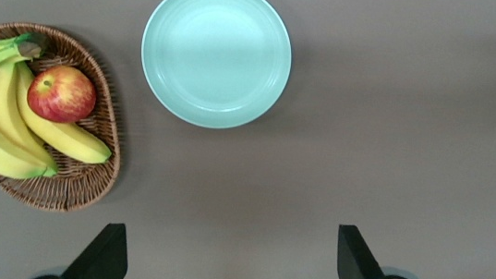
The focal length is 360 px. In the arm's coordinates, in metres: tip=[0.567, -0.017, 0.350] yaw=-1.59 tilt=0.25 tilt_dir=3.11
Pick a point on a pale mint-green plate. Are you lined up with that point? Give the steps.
Pale mint-green plate: at (216, 54)
Spot straight below the gripper: (248, 59)
Error right in the image ≈ -0.043 m
Error up in the image ≈ 0.008 m
Image right, in the arm's axes = (cos(yaw), sin(yaw)) = (cos(-1.59), sin(-1.59)) = (-0.019, -1.000)
Image up, in the arm's axes = (-sin(yaw), cos(yaw)) = (1.000, -0.019)
Move = error right × image right + error up × image up = -0.043 × (-0.019, -1.000) + 0.008 × (1.000, -0.019) = (0.009, 0.043) m
Target = tip + move = (0.567, -0.017) + (0.009, 0.043) = (0.576, 0.026) m
Distance to move = √(0.009² + 0.043²) = 0.044 m
Lined up (within 0.02 m)? 0.044 ≥ 0.02, so no
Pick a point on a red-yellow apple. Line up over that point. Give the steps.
Red-yellow apple: at (61, 94)
Spot straight below the gripper: (248, 59)
Error right in the image ≈ -0.228 m
Error up in the image ≈ -0.023 m
Image right, in the arm's axes = (cos(yaw), sin(yaw)) = (cos(-1.59), sin(-1.59)) = (-0.019, -1.000)
Image up, in the arm's axes = (-sin(yaw), cos(yaw)) = (1.000, -0.019)
Move = error right × image right + error up × image up = -0.228 × (-0.019, -1.000) + (-0.023) × (1.000, -0.019) = (-0.019, 0.228) m
Target = tip + move = (0.567, -0.017) + (-0.019, 0.228) = (0.548, 0.211) m
Distance to move = √((-0.019)² + 0.228²) = 0.229 m
Lined up to begin with (within 0.02 m)? 0.229 ≥ 0.02, so no
